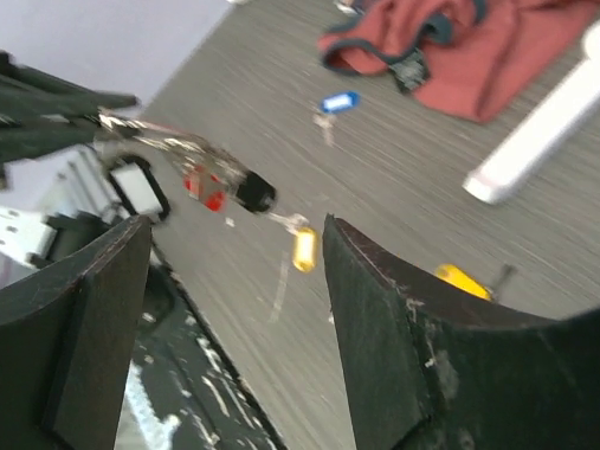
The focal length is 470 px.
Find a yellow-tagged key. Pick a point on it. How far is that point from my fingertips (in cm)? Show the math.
Where the fingertips would meet: pixel (235, 227), depth: about 14.9 cm
Yellow-tagged key: pixel (304, 248), depth: about 51.4 cm
Forward = object depth - fingertip depth = 51.4 - 14.9 = 36.5 cm
Right of the fingertips: about 7.1 cm
Down from the fingertips: about 6.7 cm
Straight-line distance = sqrt(forward^2 + right^2 + down^2) = sqrt(36.5^2 + 7.1^2 + 6.7^2) = 37.8 cm
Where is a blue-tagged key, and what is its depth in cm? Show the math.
Position in the image: (344, 101)
Edges: (319, 109), (359, 96)
Size in the image = sqrt((359 - 319)^2 + (109 - 96)^2) = 42 px
Actual size: about 5.1 cm
Depth = focal length * actual size / size in the image = 470 * 5.1 / 42 = 57.1 cm
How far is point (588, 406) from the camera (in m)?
0.041
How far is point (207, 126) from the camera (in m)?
0.703
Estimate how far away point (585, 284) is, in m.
0.367
